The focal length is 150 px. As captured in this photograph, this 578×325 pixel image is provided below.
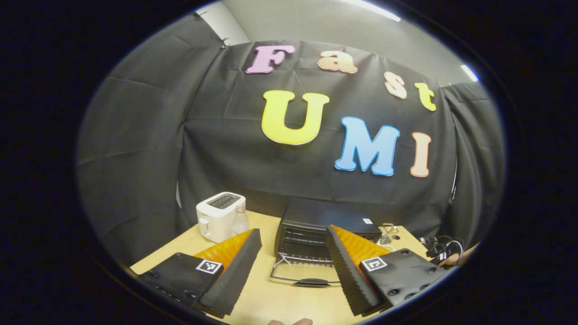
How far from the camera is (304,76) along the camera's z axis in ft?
2.29

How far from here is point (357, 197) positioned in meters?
0.71

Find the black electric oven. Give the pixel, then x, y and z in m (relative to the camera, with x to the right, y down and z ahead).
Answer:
[332,212], at (0.162, 0.203, 0.511)

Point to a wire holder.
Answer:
(388, 232)

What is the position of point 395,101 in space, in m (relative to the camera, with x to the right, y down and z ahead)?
(0.664, -0.458, 0.638)

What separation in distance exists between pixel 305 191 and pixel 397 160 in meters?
0.57

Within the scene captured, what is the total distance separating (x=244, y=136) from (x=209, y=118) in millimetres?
278

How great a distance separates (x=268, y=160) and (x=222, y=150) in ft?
0.91

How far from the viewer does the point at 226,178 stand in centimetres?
78.6

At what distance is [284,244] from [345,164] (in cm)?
52.1

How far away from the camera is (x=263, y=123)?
0.73 metres

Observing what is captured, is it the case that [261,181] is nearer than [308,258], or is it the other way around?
[308,258]

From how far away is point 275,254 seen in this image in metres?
0.45

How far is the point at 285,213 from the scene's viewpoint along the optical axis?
1.536 ft

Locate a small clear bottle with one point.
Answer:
(240, 221)

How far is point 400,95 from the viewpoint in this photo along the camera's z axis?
2.053 ft

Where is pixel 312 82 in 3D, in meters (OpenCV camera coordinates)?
(0.130, -0.548, 0.697)

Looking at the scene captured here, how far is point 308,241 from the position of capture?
501 mm

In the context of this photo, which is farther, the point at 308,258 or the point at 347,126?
the point at 347,126

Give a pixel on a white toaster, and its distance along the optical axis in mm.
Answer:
[219,216], 425 mm
